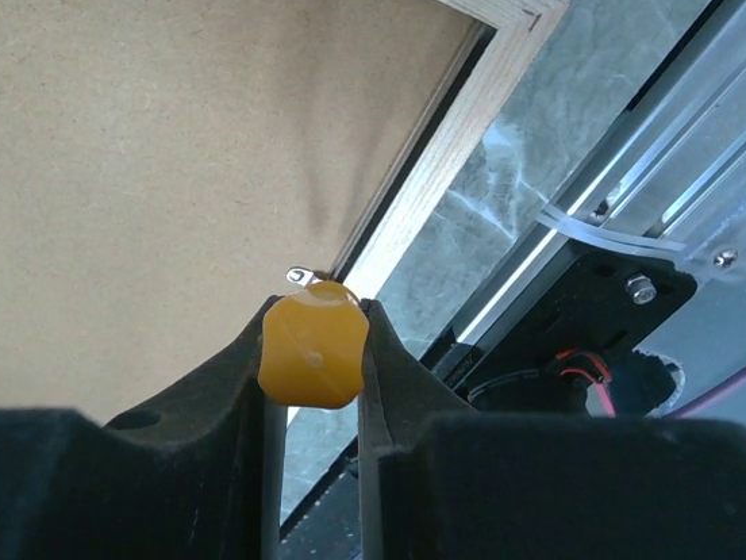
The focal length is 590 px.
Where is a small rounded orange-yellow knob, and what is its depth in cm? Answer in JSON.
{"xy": [315, 323], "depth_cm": 9.9}
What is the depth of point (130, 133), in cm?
18.2
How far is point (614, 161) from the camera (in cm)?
22.0
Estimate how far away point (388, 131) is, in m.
0.190
